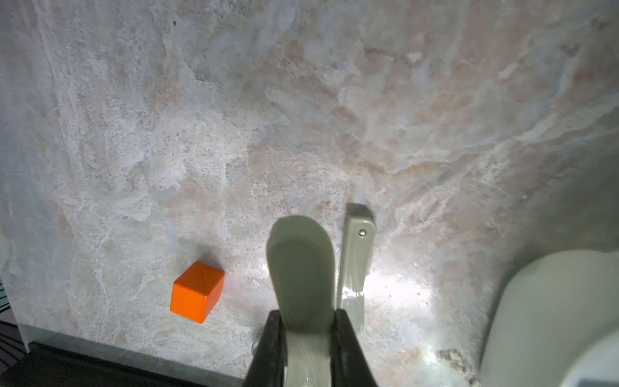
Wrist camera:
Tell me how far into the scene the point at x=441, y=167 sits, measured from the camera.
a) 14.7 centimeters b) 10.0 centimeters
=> a) 14.7 centimeters
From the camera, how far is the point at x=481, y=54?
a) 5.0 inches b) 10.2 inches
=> a) 5.0 inches
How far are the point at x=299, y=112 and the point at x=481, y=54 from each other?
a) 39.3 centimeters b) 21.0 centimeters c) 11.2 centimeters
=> c) 11.2 centimeters
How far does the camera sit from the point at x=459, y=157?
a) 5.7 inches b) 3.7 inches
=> a) 5.7 inches
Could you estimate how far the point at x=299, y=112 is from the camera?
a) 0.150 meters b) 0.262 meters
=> a) 0.150 meters
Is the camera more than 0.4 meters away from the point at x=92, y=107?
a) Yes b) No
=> b) No
